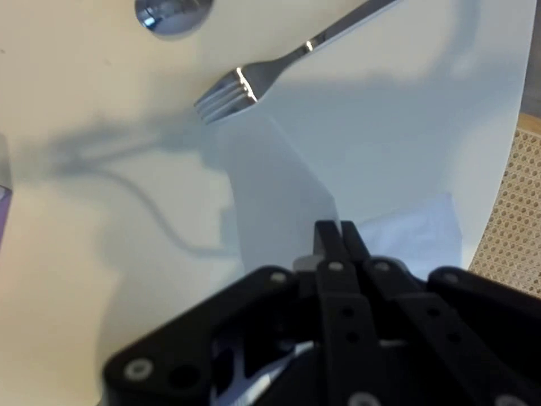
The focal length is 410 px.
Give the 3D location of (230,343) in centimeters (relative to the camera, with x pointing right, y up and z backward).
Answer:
(-1.0, -3.4, -10.0)

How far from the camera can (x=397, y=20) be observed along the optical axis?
283mm

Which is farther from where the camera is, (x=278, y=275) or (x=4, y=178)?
(x=4, y=178)

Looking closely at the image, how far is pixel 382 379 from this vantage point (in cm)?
7.5

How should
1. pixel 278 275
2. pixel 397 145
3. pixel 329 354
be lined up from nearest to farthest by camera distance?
pixel 329 354 → pixel 278 275 → pixel 397 145

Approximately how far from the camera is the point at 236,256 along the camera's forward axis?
340 millimetres

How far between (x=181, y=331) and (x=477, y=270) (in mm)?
705

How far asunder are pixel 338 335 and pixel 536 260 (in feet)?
2.38

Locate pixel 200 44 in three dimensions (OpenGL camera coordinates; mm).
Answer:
(-49, 110, -286)

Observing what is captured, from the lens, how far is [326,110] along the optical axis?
0.30 meters

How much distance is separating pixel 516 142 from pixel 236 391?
2.109 ft

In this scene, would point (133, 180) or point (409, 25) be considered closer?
point (409, 25)

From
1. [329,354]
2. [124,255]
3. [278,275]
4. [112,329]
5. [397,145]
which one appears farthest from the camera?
[112,329]

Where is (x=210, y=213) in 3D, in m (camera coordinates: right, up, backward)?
(-0.048, -0.008, -0.328)

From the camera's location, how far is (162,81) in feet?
0.96

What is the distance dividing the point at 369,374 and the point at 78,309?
341 mm

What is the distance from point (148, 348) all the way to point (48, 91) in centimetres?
26.9

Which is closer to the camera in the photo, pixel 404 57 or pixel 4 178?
pixel 404 57

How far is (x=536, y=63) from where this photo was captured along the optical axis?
3.328ft

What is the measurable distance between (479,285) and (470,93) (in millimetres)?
224

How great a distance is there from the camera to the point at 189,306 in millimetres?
356

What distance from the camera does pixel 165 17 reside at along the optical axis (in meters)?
0.26

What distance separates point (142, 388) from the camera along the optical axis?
8.0 centimetres
